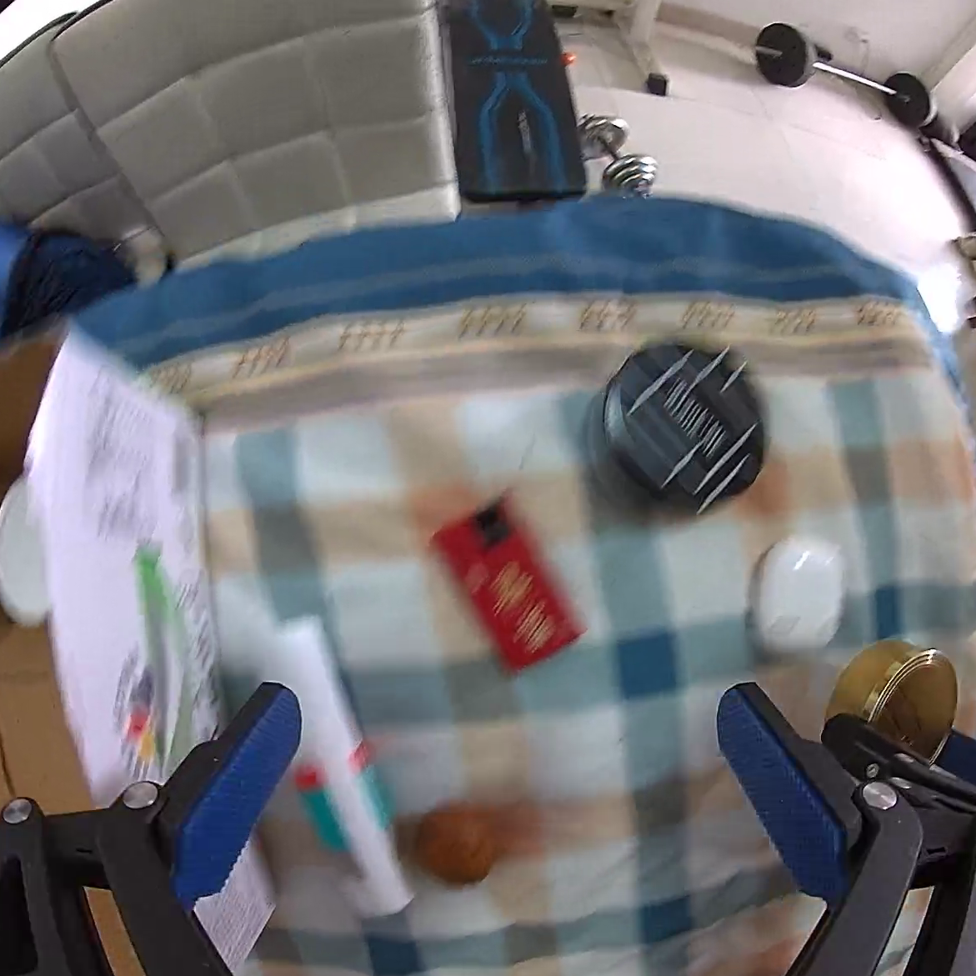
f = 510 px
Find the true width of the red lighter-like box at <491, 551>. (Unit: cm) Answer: Roughly 3.3 cm.
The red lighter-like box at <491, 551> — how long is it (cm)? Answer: About 6.3 cm.
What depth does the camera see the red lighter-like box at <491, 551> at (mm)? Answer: 198 mm.
